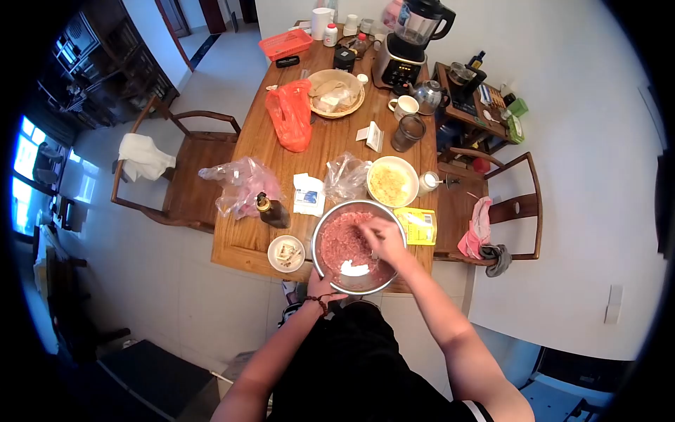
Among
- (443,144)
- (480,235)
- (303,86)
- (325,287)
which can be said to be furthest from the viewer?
(443,144)

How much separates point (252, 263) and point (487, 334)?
1.518 m

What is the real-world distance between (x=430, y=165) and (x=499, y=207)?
0.645 metres

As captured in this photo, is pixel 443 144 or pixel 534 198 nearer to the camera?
pixel 534 198

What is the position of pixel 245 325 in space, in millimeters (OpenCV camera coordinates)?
(-721, 882, 1306)

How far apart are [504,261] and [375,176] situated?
811 mm

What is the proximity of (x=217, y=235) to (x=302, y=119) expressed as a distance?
1.640 feet

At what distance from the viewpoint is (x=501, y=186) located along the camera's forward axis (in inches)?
48.25

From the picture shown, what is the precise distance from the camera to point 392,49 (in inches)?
25.93

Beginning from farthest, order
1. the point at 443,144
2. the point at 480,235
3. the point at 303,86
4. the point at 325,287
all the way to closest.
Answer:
1. the point at 443,144
2. the point at 480,235
3. the point at 303,86
4. the point at 325,287

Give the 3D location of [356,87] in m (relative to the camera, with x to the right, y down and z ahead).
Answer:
(0.053, -0.468, 0.766)

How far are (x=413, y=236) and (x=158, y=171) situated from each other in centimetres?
117.6

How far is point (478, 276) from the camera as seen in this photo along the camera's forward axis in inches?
52.57

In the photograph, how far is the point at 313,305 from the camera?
46.7cm

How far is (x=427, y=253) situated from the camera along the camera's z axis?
2.376 feet

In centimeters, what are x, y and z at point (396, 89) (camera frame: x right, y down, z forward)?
(22.5, -48.4, 78.6)

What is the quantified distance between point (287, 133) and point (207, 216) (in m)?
0.686

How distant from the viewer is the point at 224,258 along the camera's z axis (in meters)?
0.651

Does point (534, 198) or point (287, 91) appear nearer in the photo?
point (287, 91)

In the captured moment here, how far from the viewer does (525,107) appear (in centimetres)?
94.7

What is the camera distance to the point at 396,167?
741mm

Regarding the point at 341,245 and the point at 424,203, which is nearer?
the point at 341,245

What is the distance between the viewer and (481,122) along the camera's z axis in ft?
3.436
